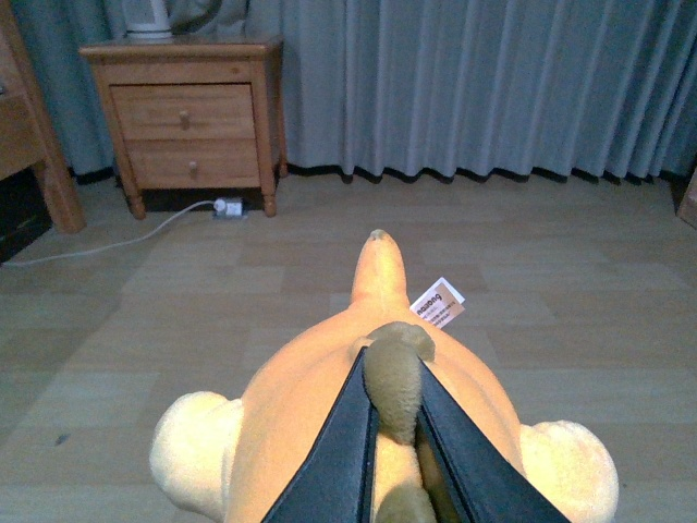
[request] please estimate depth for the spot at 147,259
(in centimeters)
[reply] ~118.2cm.
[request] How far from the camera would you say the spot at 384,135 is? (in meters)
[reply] ~1.547m.
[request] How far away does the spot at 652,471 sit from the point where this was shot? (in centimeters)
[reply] ~66.6cm.
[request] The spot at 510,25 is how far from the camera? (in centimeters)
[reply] ~136.1cm.
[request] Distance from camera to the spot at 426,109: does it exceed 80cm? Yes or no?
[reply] Yes.
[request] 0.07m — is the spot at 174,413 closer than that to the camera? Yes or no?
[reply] No.
